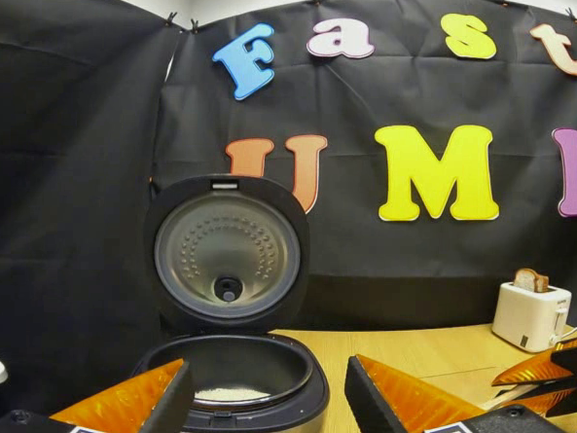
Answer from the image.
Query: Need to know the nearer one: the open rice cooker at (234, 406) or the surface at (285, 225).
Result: the open rice cooker at (234, 406)
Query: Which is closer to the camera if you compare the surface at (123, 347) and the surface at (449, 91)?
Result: the surface at (449, 91)
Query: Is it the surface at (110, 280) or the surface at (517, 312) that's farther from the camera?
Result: the surface at (110, 280)
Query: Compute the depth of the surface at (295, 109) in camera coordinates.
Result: 875 millimeters
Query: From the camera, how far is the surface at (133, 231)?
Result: 908 millimeters
